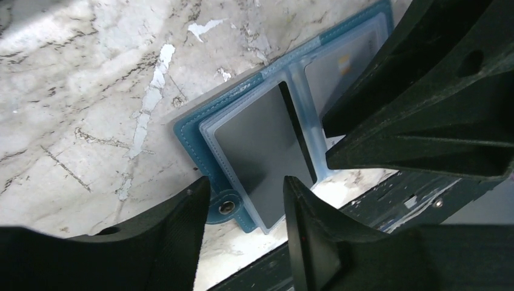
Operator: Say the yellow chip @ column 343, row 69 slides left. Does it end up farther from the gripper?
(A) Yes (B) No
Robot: (B)
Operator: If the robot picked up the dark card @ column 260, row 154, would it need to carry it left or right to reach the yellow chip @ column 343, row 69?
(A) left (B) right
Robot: (B)
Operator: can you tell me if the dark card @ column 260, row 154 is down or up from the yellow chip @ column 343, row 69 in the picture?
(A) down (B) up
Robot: (A)
